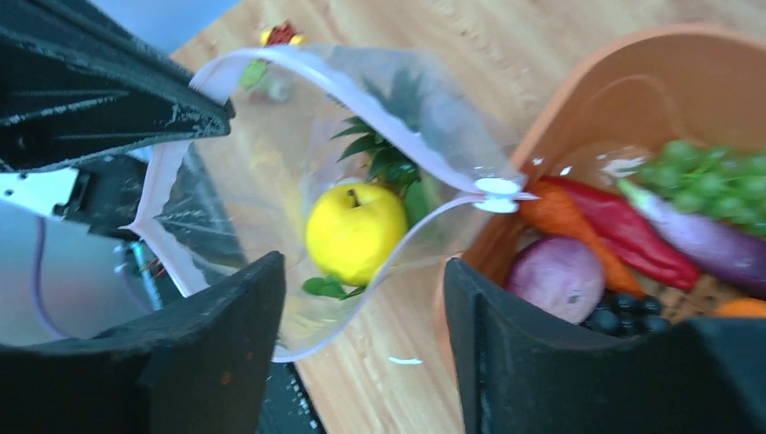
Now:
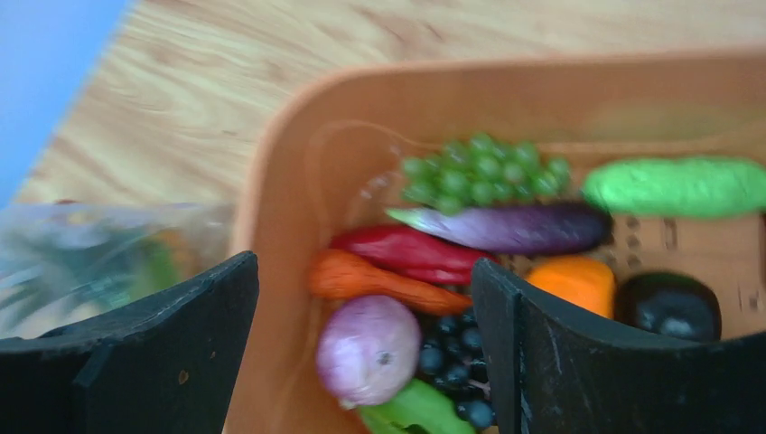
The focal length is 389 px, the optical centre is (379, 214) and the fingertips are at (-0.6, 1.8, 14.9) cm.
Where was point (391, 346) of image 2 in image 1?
[584, 291]
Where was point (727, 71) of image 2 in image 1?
out of view
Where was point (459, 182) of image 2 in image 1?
[717, 186]
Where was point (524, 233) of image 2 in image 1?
[744, 262]
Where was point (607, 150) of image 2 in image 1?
out of view
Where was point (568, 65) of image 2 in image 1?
out of view
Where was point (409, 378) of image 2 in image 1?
[578, 323]
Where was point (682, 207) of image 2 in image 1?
out of view
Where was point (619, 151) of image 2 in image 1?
out of view
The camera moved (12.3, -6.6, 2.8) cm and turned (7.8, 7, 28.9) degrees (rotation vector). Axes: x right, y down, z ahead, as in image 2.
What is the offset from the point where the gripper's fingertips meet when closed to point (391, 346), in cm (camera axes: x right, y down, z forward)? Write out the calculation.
Match in image 1: (584, 291)
Lens distortion: small
With the camera's turn undone = (584, 291) rotated by (-7.8, -7, -28.9) degrees = (555, 245)
Parallax in x = 555 − 391 = 164 px
Pixels from centre = 555 − 379 = 176 px
Depth = (focal length × move right − pixels from centre × move ahead) / parallax = (389 × 12.3 − 176 × 2.8) / 164 = (4784.7 − 492.8) / 164 = 4291.9 / 164 = 26.2 cm
Right of the camera = (x − centre x) × depth / focal length = (391 − 379) × 26.2 / 389 = 0.8 cm
Down from the camera = (y − centre y) × depth / focal length = (346 − 214) × 26.2 / 389 = 8.9 cm
Offset = (right, down, depth) − fingertips = (0.8, 8.9, 26.2) − (-0.6, 1.8, 14.9) = (1.4, 7.1, 11.3) cm
Would the fingertips close on that exact spot? no
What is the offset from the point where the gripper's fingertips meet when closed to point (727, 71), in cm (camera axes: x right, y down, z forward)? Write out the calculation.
Match in image 1: out of view, so can't triangulate
Depth by eye ≈ 21.0 cm
Right of the camera ≈ 19.1 cm
Down from the camera ≈ -7.8 cm
Offset = (right, down, depth) − fingertips = (19.1, -7.8, 21.0) − (-0.6, 1.8, 14.9) = (19.7, -9.6, 6.1) cm
Would the fingertips close on that exact spot? no
